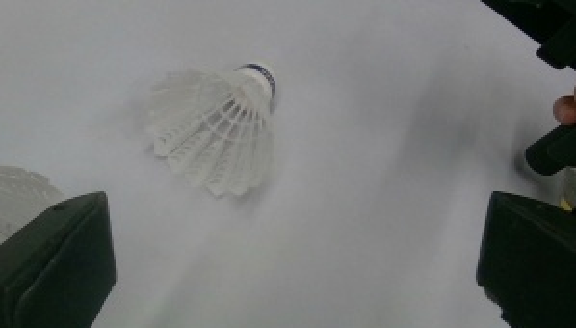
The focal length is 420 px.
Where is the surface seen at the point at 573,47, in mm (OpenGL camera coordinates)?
(156, 64, -245)

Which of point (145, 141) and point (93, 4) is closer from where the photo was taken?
point (145, 141)

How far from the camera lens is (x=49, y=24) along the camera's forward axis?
22.2cm

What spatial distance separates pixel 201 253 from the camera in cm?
18.8

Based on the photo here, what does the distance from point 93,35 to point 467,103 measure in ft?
0.866

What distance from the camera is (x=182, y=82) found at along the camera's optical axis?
0.236 metres

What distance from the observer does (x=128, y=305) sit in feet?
0.541

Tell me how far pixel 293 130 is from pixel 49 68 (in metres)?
0.136

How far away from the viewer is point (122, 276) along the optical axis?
169 millimetres

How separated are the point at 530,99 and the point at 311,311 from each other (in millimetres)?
282

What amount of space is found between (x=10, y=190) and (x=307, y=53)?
0.677ft

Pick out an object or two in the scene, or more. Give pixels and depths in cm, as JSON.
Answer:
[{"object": "white shuttlecock", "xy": [218, 128], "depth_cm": 22.9}]

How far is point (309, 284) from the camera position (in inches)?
7.93

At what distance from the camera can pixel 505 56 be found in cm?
38.4

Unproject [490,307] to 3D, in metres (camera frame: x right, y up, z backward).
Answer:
(0.111, -0.080, -0.236)

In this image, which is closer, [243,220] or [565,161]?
[565,161]

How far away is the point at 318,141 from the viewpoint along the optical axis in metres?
0.252

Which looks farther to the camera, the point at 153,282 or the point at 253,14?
the point at 253,14
